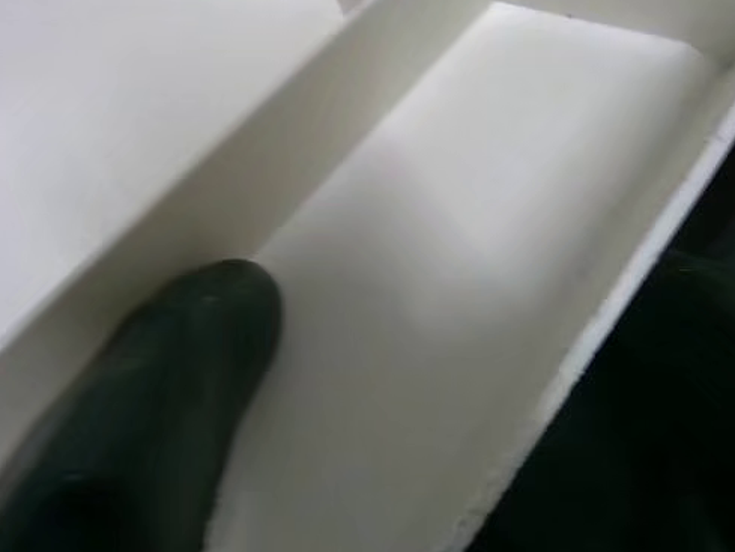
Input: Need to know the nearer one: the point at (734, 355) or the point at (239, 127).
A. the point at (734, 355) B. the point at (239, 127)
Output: A. the point at (734, 355)
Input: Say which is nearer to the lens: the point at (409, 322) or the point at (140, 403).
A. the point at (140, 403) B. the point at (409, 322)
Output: A. the point at (140, 403)
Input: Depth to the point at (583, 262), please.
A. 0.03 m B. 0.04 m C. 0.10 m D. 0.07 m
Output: C. 0.10 m
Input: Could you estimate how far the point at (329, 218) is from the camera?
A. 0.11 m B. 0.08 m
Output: A. 0.11 m
